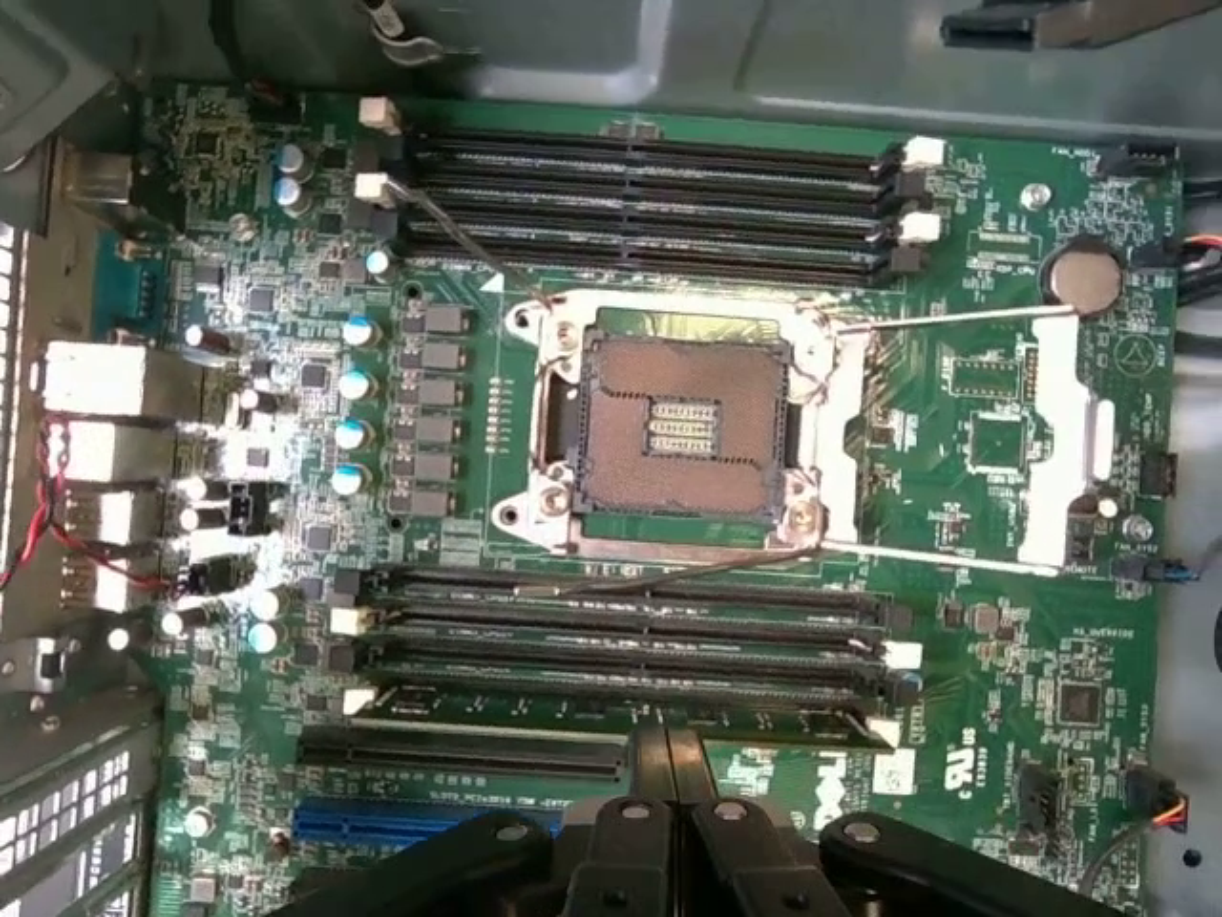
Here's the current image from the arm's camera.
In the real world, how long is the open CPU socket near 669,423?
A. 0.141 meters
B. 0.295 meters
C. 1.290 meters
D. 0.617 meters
A. 0.141 meters
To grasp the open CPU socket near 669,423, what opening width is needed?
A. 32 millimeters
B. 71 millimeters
B. 71 millimeters
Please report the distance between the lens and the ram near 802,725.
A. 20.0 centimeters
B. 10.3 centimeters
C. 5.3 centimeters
A. 20.0 centimeters
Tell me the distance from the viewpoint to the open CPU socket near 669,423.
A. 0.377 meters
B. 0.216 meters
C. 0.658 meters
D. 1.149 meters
B. 0.216 meters
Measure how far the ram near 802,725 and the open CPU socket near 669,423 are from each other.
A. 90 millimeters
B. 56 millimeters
A. 90 millimeters
